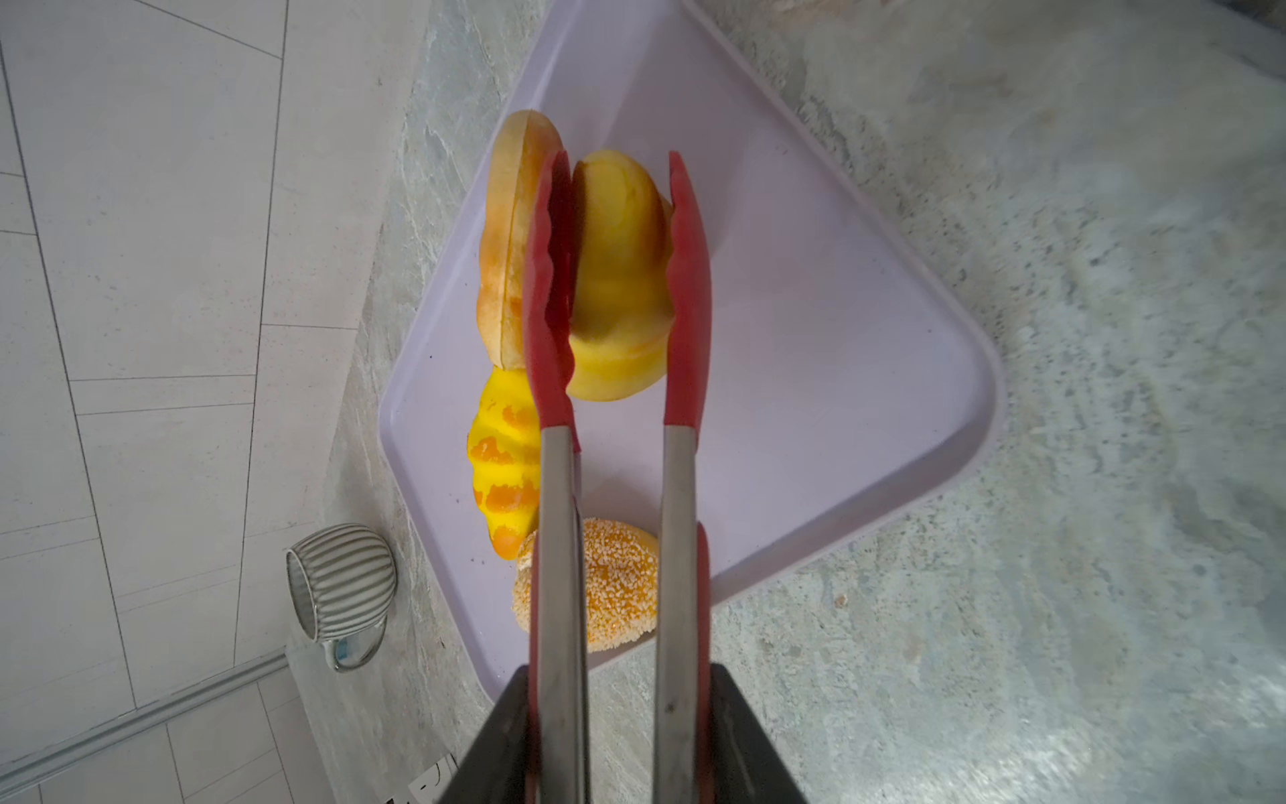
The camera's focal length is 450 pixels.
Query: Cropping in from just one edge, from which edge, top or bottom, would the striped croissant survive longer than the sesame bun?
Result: bottom
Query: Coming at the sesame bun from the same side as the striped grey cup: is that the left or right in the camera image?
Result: left
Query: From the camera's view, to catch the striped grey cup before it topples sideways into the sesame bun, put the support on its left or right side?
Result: right
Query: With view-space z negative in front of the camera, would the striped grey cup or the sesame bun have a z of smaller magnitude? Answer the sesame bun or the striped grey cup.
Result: the sesame bun
